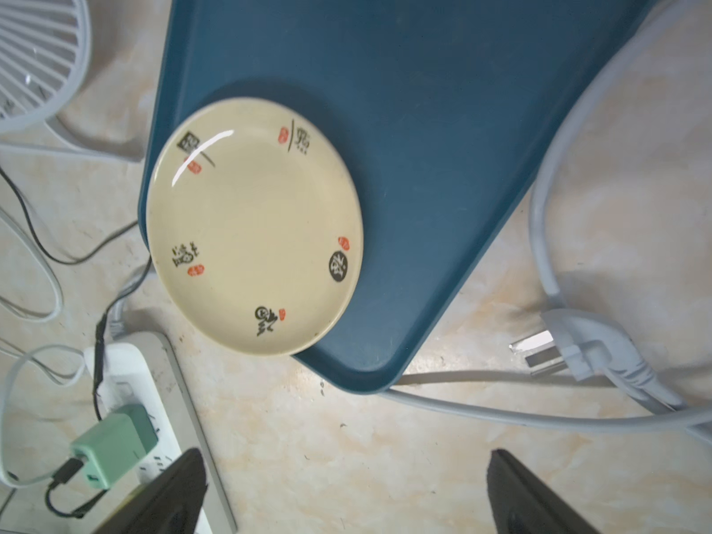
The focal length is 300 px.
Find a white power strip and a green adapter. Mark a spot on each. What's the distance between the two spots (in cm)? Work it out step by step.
White power strip: at (128, 364), depth ~ 25.2 cm
Green adapter: at (115, 443), depth ~ 23.7 cm
Gap across the image ~ 5.4 cm
Depth gap = 25.2 - 23.7 = 1.5 cm
Total distance = sqrt(gap across the image**2 + depth gap**2) = sqrt(5.4**2 + 1.5**2) = 5.6 cm
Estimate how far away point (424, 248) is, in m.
0.177
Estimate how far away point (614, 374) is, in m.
0.156
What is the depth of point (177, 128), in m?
0.181
